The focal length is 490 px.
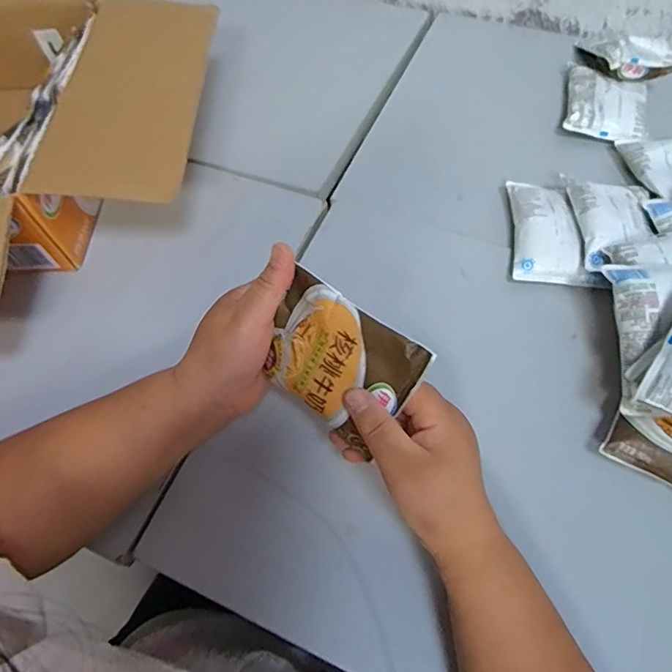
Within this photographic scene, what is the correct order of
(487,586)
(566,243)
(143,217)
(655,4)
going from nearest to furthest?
(487,586), (566,243), (143,217), (655,4)

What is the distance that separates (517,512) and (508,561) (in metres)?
0.119

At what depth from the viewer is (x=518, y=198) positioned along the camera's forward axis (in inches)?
20.18

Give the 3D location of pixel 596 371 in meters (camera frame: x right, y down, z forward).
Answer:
(0.230, 0.031, 0.435)

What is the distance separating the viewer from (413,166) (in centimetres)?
56.8

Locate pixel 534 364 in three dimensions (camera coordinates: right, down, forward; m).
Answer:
(0.180, 0.026, 0.447)

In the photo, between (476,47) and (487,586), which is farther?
(476,47)

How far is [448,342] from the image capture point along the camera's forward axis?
0.466 metres

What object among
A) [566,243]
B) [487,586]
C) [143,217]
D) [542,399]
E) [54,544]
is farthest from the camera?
[143,217]

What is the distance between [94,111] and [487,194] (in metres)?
0.408

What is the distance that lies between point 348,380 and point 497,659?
0.182m

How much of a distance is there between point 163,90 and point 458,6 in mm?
470

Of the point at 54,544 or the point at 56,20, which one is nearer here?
the point at 54,544

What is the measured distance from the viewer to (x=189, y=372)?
340 mm

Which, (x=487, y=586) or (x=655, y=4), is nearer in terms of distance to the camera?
(x=487, y=586)

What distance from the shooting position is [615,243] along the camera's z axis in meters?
0.459

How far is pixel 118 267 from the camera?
1.676ft

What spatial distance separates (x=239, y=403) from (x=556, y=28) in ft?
2.232

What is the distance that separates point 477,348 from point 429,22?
20.95 inches

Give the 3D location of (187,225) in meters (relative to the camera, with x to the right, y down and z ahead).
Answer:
(-0.162, -0.121, 0.537)

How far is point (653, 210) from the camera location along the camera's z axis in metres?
0.475

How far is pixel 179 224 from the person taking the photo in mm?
538

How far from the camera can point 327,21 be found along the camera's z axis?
71.7 cm
